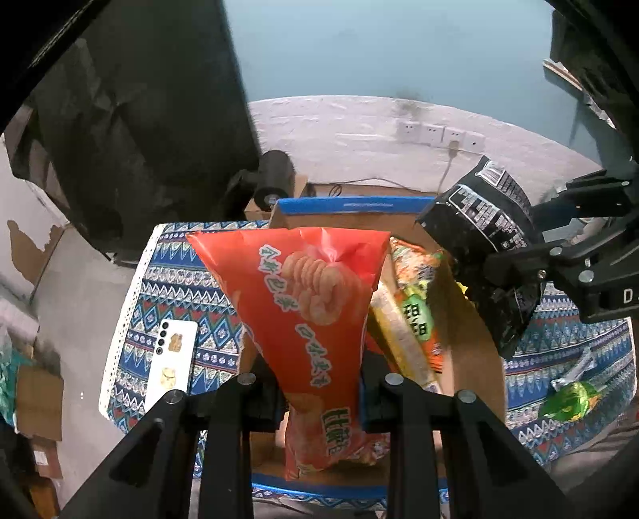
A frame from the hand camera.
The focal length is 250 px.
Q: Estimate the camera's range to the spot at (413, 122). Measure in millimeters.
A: Close to 670 millimeters.
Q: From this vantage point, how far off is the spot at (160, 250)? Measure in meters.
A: Estimated at 0.395 meters.
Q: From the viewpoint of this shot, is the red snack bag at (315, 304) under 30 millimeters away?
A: No
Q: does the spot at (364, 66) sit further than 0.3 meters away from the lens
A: Yes
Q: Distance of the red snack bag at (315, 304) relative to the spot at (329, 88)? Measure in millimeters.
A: Around 794 millimeters, point to point.
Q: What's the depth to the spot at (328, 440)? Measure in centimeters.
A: Roughly 9.3 centimeters.
